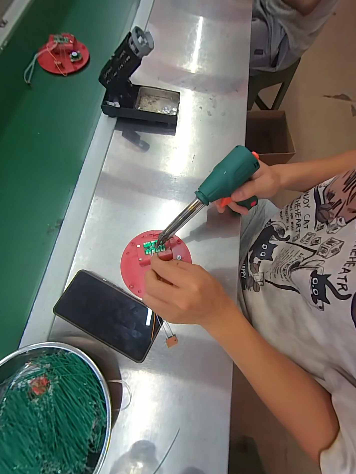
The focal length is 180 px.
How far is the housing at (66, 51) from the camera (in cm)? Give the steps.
Edges: (37, 57), (90, 56)
Actual size ≈ 13.5 cm
Apparent size = √((90 − 37)² + (57 − 56)²) = 53 px
Depth = focal length × actual size / apparent size = 180 × 13.5 / 53 = 45.8 cm
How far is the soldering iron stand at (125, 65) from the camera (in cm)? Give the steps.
Edges: (138, 26), (138, 123)
Actual size ≈ 19.4 cm
Apparent size = 123 − 26 = 97 px
Depth = focal length × actual size / apparent size = 180 × 19.4 / 97 = 36.0 cm
